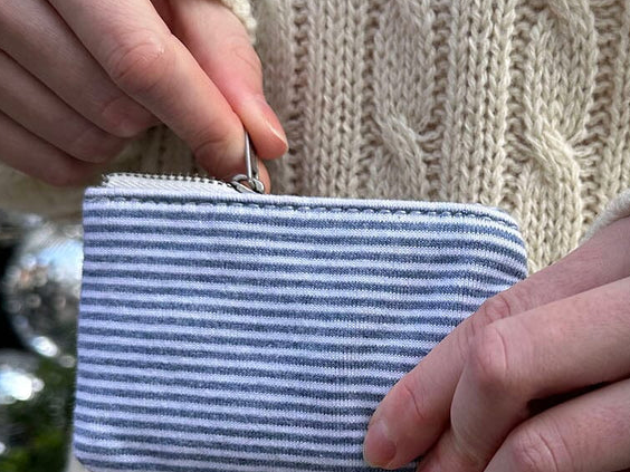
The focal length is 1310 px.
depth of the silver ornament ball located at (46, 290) 34.6 inches
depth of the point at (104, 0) 10.7 inches
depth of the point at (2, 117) 12.2 inches
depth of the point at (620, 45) 11.0 inches
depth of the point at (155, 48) 10.8 inches
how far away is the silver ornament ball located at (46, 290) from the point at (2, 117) 23.0 inches
